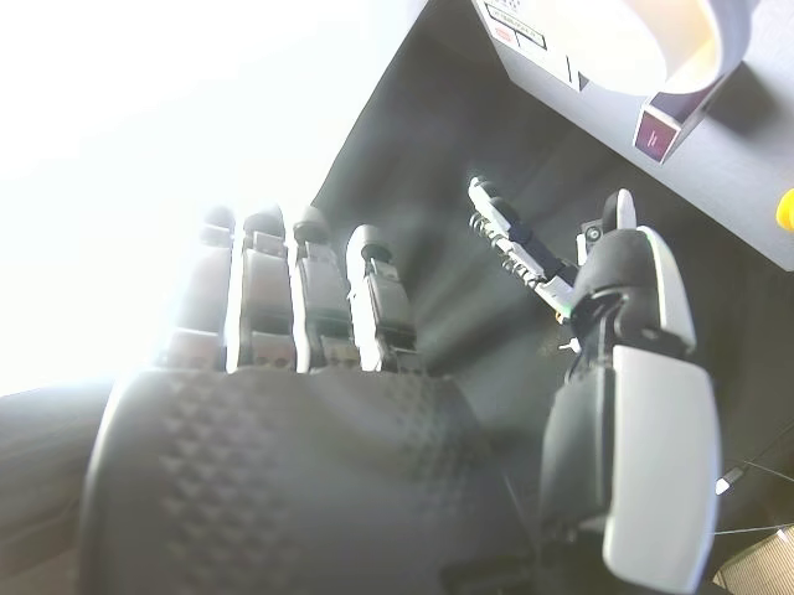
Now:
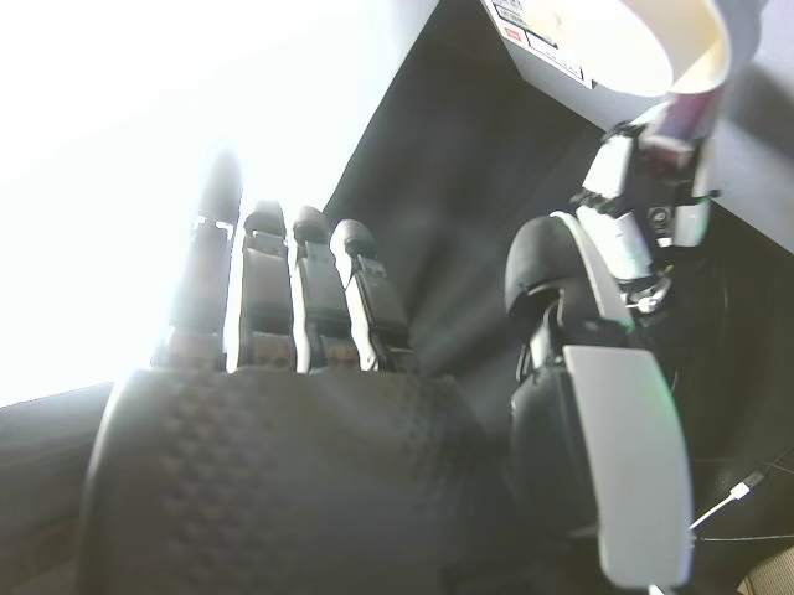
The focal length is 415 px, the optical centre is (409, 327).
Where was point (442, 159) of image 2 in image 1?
[432, 156]
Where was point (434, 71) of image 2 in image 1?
[425, 68]
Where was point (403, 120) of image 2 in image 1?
[394, 117]
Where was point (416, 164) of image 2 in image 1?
[406, 160]
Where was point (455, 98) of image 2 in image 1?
[446, 96]
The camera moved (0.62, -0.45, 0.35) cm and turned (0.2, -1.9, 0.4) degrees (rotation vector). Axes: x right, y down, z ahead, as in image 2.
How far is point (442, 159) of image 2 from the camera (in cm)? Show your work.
In image 1: (432, 156)
Lens distortion: small
Without the rotation = (432, 156) rotated by (-0.2, 1.9, -0.4) degrees = (445, 157)
Shift in x = 445 - 442 = 3 px, too small to triangulate
Estimated depth ~ 90.6 cm
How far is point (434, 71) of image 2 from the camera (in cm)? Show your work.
In image 1: (425, 68)
Lens distortion: small
Without the rotation = (425, 68) rotated by (-0.2, 1.9, -0.4) degrees = (437, 69)
Shift in x = 437 - 434 = 3 px, too small to triangulate
Estimated depth ~ 86.4 cm
